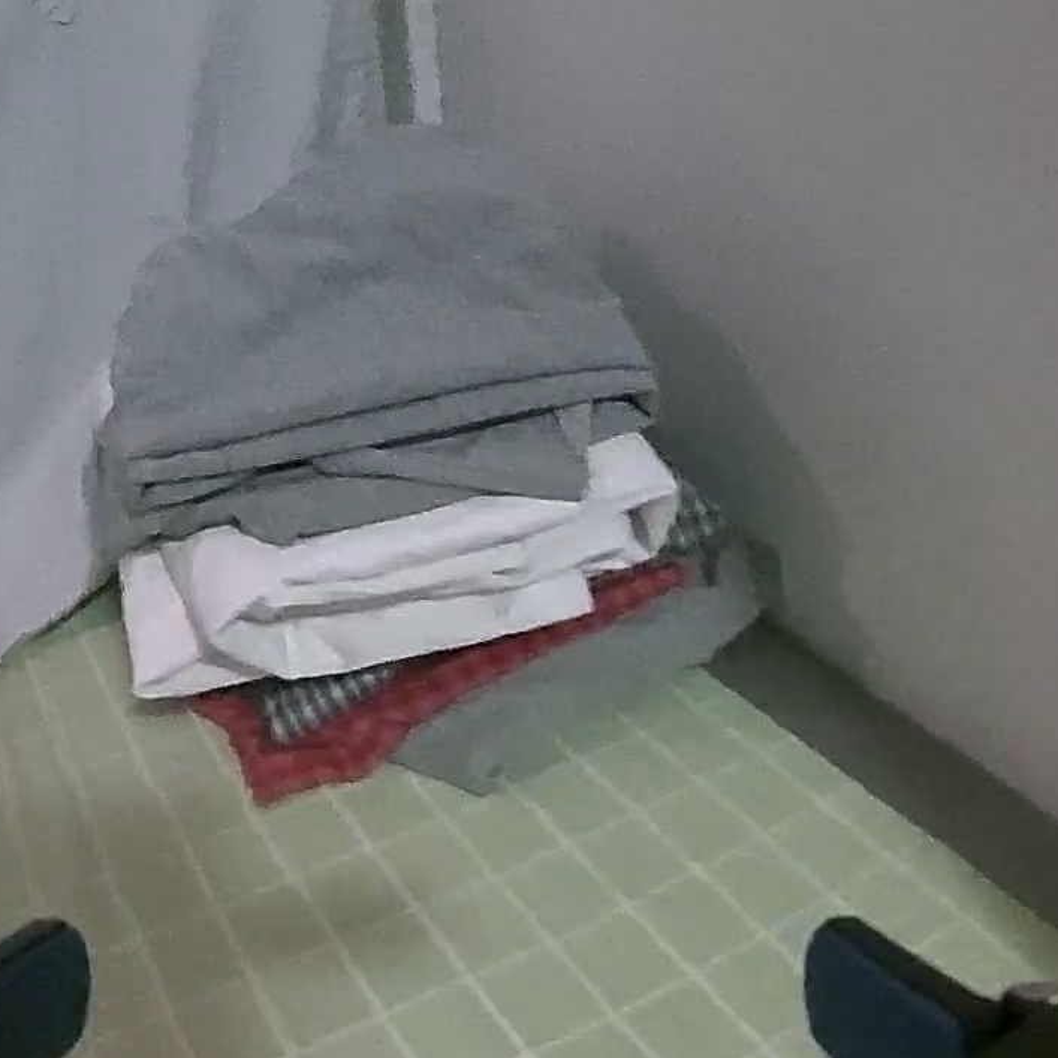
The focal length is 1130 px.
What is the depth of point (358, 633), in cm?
43.7
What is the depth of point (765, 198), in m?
0.493
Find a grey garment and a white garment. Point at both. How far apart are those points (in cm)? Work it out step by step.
Grey garment: pixel (503, 732), depth ~ 50.7 cm
White garment: pixel (220, 609), depth ~ 41.7 cm
Offset in the image plane ~ 12.3 cm
Depth offset = 50.7 - 41.7 = 9.0 cm
Total distance = sqrt(offset in the image plane**2 + depth offset**2) = sqrt(12.3**2 + 9.0**2) = 15.2 cm
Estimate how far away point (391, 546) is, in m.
0.412
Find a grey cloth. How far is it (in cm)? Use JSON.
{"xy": [395, 340], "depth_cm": 48.7}
